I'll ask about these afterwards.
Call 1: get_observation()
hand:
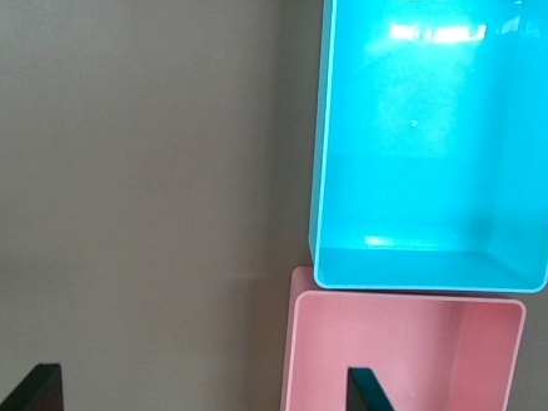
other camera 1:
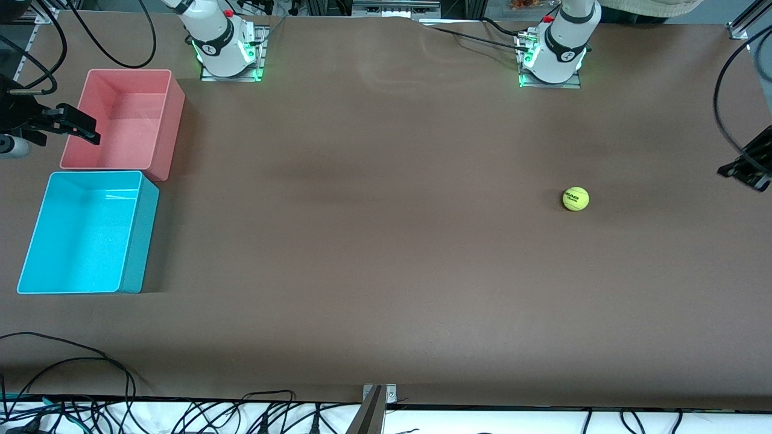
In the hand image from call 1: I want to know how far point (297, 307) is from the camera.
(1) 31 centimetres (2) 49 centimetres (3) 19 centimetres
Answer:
(2) 49 centimetres
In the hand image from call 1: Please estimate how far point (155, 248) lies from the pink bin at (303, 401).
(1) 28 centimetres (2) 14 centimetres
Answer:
(1) 28 centimetres
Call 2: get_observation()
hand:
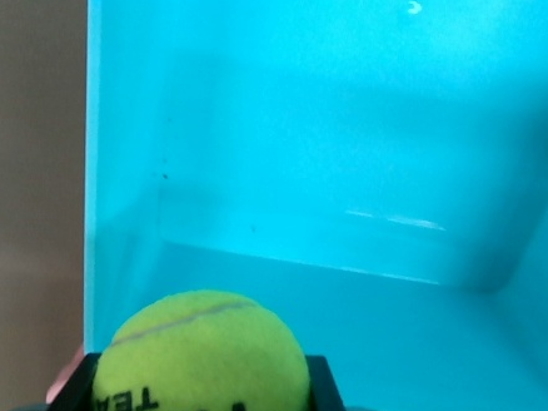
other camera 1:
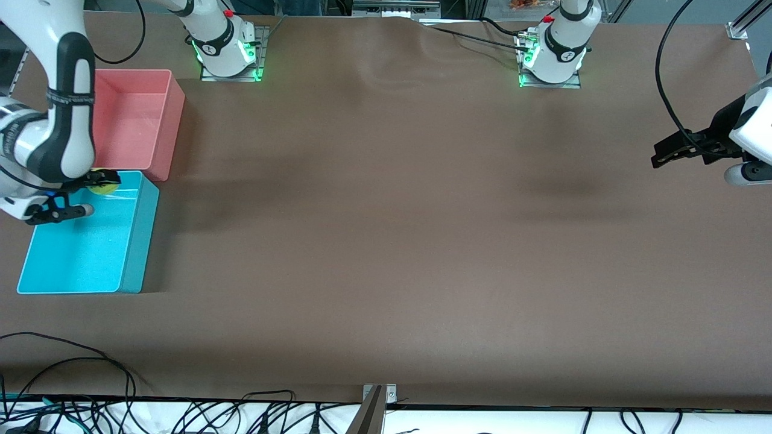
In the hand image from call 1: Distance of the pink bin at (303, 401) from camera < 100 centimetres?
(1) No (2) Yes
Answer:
(2) Yes
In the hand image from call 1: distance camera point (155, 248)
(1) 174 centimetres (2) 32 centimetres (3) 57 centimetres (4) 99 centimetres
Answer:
(3) 57 centimetres
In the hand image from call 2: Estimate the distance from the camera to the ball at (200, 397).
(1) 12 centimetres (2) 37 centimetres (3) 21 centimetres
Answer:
(1) 12 centimetres
